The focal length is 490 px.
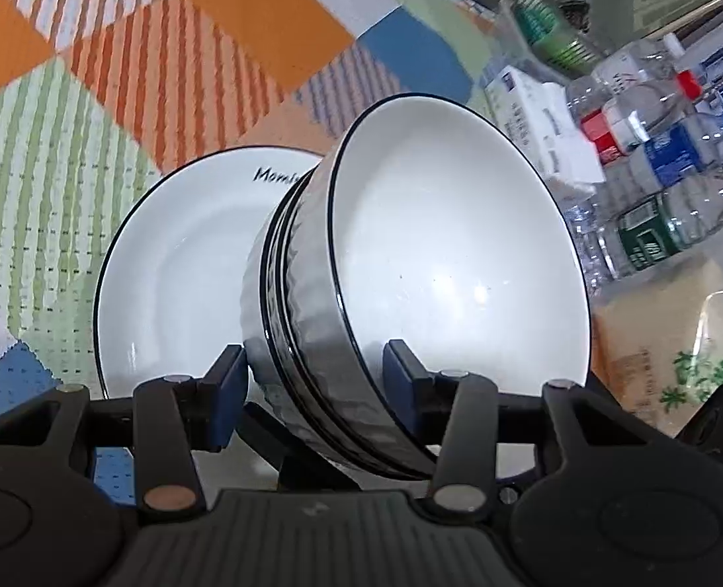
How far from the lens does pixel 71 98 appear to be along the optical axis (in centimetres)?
23.2

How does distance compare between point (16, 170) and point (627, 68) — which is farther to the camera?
point (627, 68)

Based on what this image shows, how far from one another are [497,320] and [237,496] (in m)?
0.15

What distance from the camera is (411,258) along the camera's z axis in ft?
0.63

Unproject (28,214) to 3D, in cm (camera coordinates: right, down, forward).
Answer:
(-16.6, -3.6, 20.4)

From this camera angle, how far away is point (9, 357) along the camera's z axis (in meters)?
0.18

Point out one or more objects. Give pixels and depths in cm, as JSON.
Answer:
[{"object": "plate", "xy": [180, 268], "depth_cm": 21.8}]

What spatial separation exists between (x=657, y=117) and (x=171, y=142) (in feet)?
1.52

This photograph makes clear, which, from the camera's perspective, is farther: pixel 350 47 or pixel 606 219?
pixel 606 219

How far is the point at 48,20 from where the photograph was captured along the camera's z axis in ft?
0.76

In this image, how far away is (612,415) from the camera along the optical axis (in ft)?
0.28

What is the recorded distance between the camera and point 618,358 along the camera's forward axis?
43.5 cm

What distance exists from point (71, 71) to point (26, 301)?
0.14 meters

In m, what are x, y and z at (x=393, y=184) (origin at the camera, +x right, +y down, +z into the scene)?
(0.013, -0.041, 0.183)

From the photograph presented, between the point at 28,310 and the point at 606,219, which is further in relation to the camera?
the point at 606,219

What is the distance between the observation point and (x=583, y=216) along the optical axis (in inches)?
19.58

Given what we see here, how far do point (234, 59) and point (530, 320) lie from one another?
10.41 inches

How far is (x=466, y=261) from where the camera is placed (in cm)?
19.7
